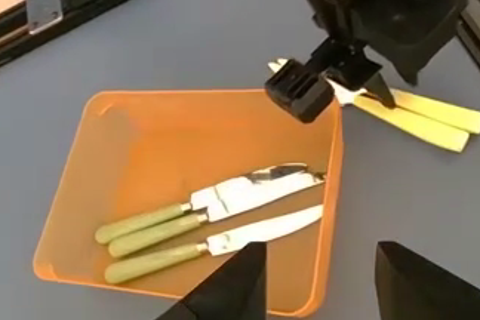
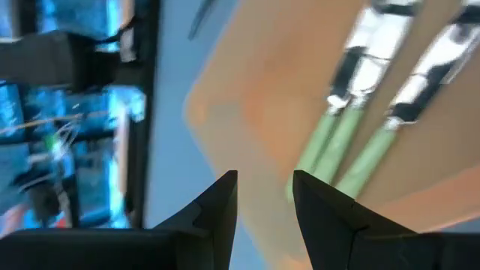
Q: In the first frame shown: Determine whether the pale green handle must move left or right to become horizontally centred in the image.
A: right
